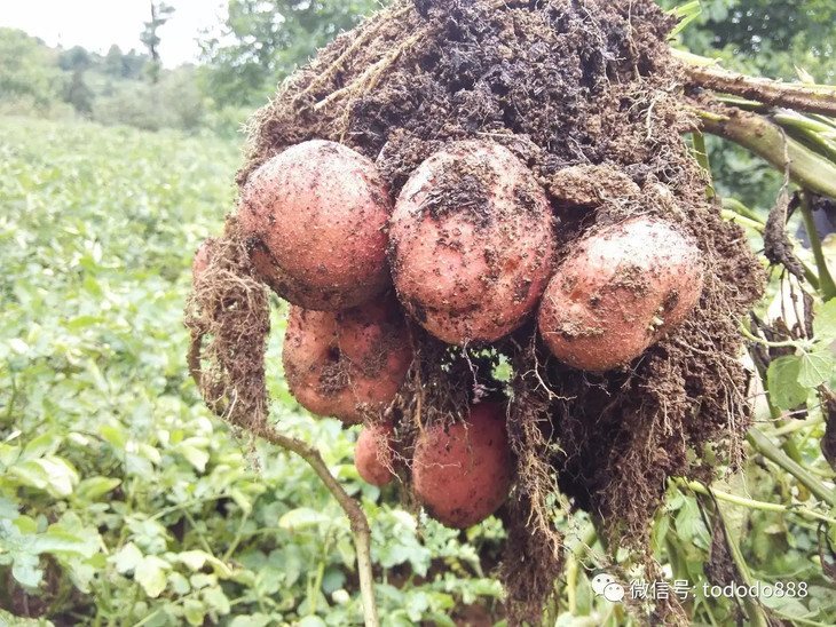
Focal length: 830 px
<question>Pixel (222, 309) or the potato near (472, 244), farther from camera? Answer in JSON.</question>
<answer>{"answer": "pixel (222, 309)"}</answer>
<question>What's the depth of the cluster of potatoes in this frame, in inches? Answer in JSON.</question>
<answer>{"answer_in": 14.2}</answer>
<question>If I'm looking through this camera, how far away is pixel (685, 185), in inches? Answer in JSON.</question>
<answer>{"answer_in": 15.1}</answer>
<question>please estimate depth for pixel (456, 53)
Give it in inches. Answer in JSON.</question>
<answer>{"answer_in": 15.7}</answer>
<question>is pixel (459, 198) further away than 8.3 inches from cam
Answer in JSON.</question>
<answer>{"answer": true}</answer>
